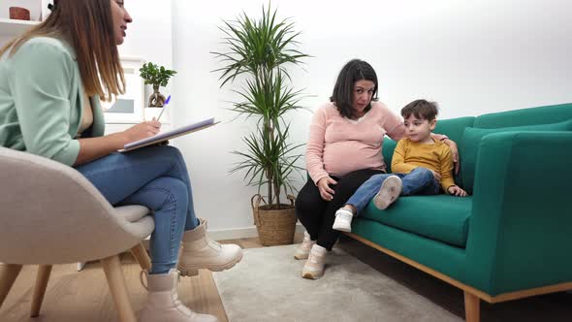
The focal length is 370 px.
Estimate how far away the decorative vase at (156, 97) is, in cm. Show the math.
Endpoints: (156, 85), (156, 107)
Actual span ~ 13.4 cm
Apparent span = 107 - 85 = 22 px
Depth = focal length * actual span / apparent span = 370 * 13.4 / 22 = 225.4 cm
